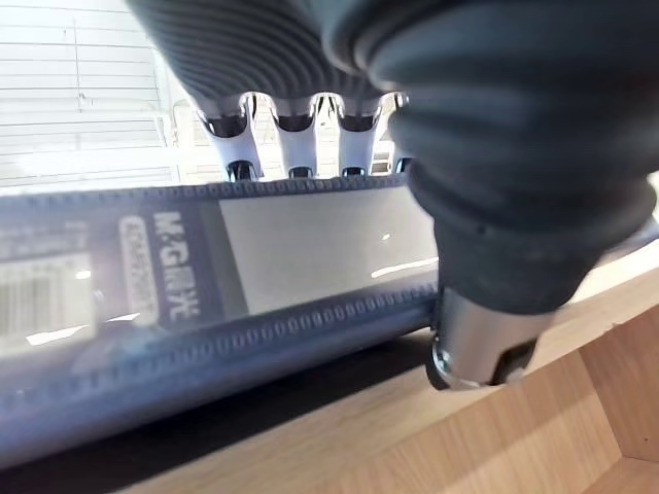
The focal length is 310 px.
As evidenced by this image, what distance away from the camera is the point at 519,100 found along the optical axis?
0.043 meters

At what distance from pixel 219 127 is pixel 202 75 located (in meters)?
0.038

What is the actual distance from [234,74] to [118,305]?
0.174 ft

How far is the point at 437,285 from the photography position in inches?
3.38

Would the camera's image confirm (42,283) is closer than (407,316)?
Yes

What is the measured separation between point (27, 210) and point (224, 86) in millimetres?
47

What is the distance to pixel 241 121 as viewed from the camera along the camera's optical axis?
0.344 feet

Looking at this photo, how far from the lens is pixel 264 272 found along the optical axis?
7.5cm

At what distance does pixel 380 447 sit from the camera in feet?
0.310

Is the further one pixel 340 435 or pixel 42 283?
pixel 340 435

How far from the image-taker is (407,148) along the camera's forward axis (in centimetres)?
6.1

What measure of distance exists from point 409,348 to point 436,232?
41 millimetres

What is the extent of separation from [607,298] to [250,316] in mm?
132

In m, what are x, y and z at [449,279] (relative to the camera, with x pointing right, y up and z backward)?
(0.026, -0.005, -0.073)

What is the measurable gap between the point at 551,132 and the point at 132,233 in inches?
3.12

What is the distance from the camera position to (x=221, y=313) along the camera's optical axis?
0.220 feet

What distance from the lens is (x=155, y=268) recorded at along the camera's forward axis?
2.66 inches

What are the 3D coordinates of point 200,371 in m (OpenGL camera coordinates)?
(-0.027, -0.022, -0.061)

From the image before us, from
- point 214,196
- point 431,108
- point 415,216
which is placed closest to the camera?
point 431,108

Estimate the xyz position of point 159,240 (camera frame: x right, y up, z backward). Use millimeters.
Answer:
(-40, 3, -70)

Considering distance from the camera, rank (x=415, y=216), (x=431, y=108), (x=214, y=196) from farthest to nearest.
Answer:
(x=415, y=216), (x=214, y=196), (x=431, y=108)

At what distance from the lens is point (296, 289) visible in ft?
0.248
